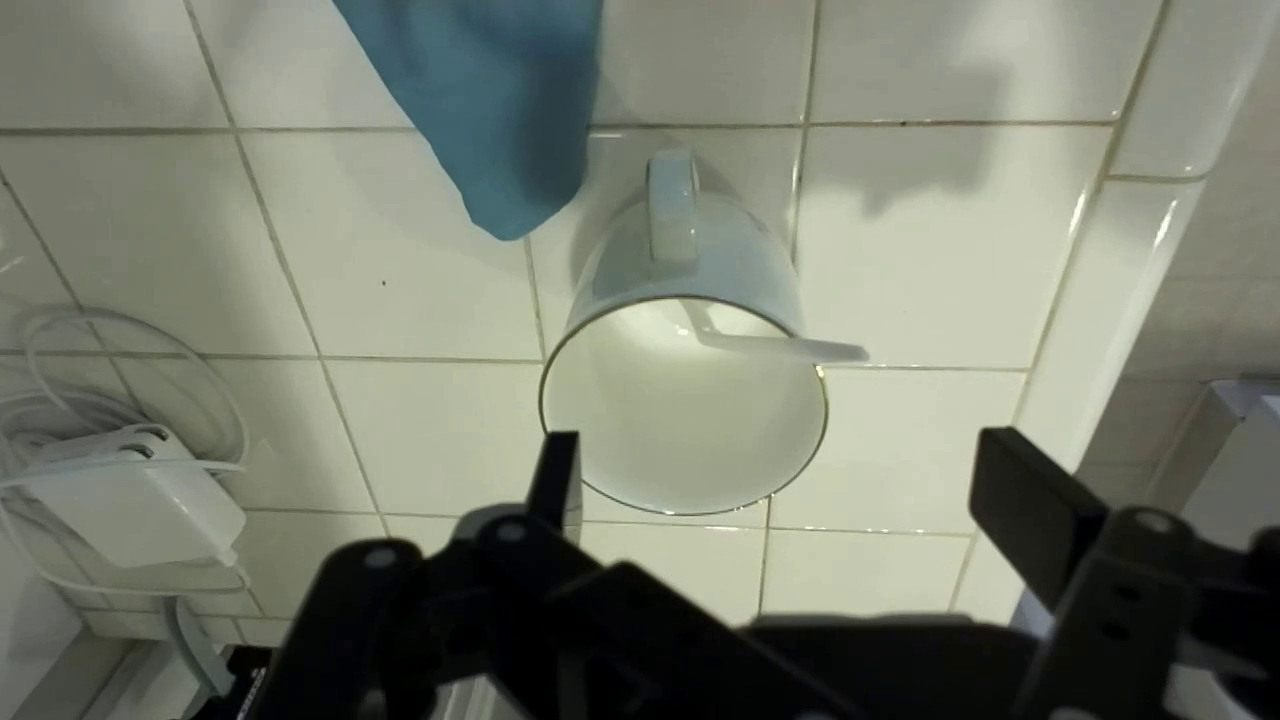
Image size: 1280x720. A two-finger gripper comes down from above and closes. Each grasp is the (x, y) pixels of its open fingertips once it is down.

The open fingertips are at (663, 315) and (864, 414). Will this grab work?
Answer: Yes

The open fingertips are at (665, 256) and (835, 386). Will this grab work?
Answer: No

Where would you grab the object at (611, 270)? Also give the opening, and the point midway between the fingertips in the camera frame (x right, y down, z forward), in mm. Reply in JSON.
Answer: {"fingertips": [[569, 251], [863, 255]], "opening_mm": 90, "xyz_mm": [21, -34, 225]}

